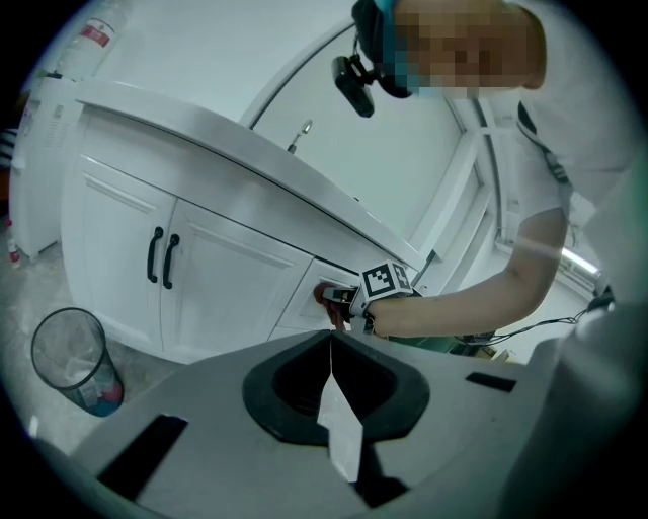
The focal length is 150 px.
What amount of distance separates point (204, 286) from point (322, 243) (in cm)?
27.6

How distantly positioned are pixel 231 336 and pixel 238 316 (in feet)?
0.25

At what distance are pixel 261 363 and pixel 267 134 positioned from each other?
973 mm

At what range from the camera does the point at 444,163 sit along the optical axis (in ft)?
3.90

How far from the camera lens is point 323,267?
0.36m

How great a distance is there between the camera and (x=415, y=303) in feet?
0.77

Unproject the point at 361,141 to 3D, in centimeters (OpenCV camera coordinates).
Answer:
(23.9, -76.3, 85.1)

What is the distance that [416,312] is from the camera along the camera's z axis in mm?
228

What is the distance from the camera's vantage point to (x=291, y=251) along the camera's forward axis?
31.8cm

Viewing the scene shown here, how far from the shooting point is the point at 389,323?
9.74 inches

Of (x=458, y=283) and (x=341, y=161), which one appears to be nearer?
(x=341, y=161)

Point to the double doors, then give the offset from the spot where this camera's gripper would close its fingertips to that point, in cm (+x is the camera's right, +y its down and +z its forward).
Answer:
(218, 279), offset (-23.2, -0.7, 16.9)

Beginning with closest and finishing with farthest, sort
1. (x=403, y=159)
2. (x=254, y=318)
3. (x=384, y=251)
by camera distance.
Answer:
(x=254, y=318), (x=384, y=251), (x=403, y=159)

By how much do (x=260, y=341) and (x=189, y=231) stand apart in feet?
1.09

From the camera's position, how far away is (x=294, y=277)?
346mm

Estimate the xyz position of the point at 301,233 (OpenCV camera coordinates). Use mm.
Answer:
(-50, -49, 311)

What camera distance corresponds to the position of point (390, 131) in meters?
0.88

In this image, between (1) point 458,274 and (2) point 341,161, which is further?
(1) point 458,274
